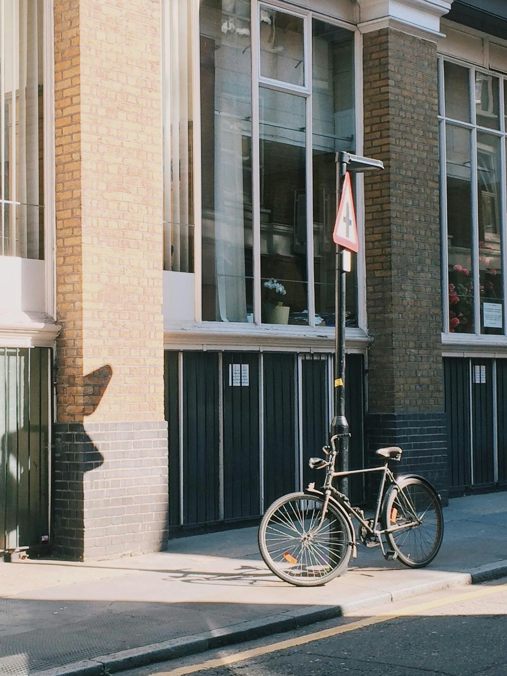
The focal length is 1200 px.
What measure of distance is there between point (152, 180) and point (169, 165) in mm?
922

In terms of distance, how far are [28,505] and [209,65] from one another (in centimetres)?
524

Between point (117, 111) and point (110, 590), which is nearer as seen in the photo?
point (110, 590)

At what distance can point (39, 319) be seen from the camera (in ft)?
36.4

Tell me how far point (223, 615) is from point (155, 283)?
405 centimetres

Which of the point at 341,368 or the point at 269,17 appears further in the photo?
the point at 269,17

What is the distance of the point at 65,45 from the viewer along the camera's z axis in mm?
11195

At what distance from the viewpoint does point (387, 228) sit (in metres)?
14.7

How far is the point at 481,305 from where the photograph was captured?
670 inches

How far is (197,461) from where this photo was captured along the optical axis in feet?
41.2

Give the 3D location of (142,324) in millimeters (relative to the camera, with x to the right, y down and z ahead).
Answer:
(-1068, -128, 11511)

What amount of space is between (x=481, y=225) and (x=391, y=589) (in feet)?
28.1

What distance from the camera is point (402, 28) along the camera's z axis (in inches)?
588

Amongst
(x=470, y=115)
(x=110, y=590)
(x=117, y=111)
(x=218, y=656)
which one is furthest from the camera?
(x=470, y=115)

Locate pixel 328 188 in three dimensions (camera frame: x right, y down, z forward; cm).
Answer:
(91, -182, 1469)

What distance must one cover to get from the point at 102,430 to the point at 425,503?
119 inches

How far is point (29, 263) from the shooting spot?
11.2 meters

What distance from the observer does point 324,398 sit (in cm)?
1424

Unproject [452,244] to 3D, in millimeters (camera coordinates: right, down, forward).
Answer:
(2705, -1286, 16590)

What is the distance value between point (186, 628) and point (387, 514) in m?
3.10

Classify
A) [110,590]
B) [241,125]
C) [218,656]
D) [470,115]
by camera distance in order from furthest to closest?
[470,115] → [241,125] → [110,590] → [218,656]

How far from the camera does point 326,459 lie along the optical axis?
1041 centimetres

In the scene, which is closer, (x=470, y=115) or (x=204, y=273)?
(x=204, y=273)
